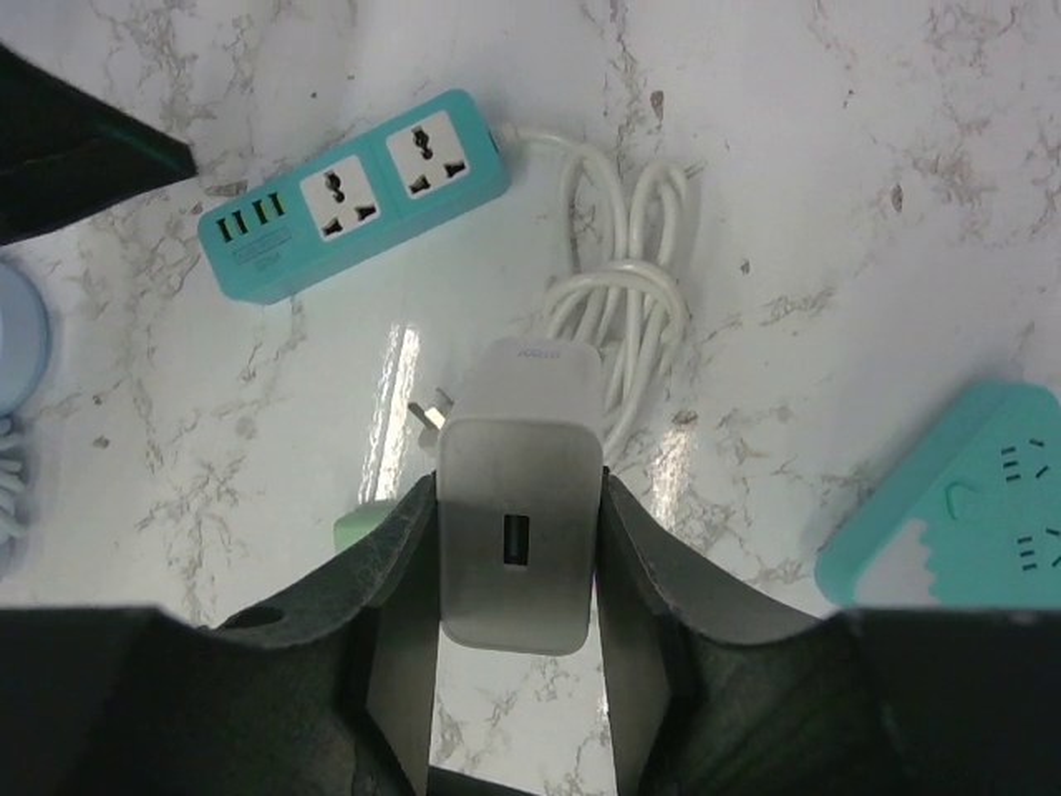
For a close-range photo scan at the same distance, which of the teal power strip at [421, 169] or the white plug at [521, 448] would take more shots to cover completely? -> The teal power strip
Which of the teal power strip or the white plug would throw a shadow covering less area if both stood equally far from a single light? -> The white plug
If a horizontal line sweeps down the photo from its top edge, which would it touch first, the white plug or the teal power strip? -> The teal power strip
If the picture were flipped upside down, would the white plug be above the teal power strip? -> Yes
